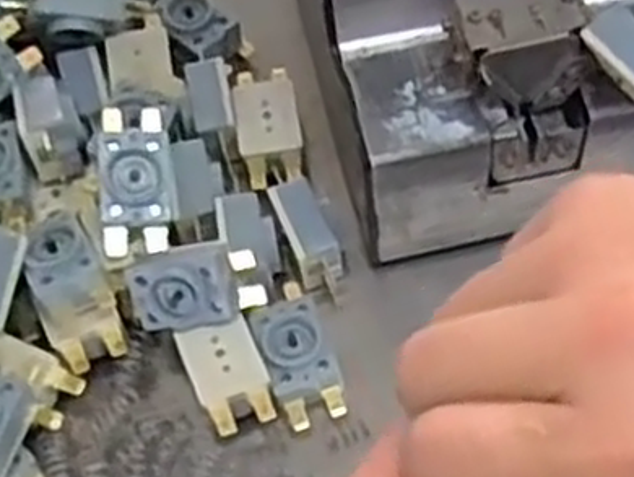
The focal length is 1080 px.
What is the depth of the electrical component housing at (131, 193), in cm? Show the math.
Endpoints: (109, 105), (124, 262)
Real size ≈ 6.1 cm
Size in the image = √((124 − 109)² + (262 − 105)²) = 158 px
Distance from the camera = focal length × real size / size in the image = 1080 × 6.1 / 158 = 41.7 cm
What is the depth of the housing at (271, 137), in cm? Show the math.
Endpoints: (246, 73), (265, 190)
Real size ≈ 5.1 cm
Size in the image = √((265 − 246)² + (190 − 73)²) = 119 px
Distance from the camera = focal length × real size / size in the image = 1080 × 5.1 / 119 = 46.3 cm
